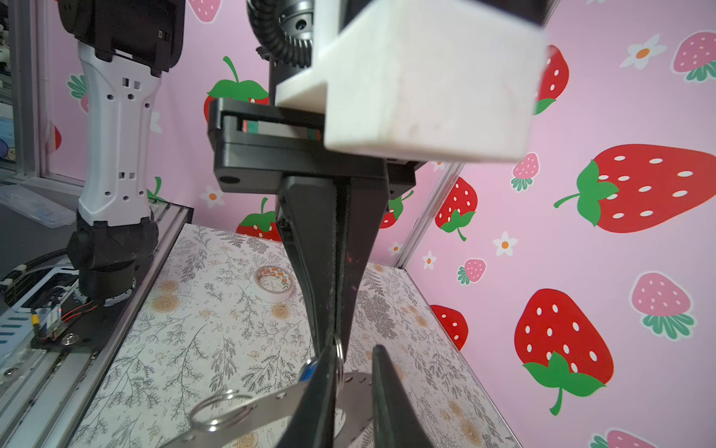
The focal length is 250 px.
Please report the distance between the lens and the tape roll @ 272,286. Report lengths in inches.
~22.5 inches.
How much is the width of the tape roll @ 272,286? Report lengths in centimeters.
~9.0 centimeters.
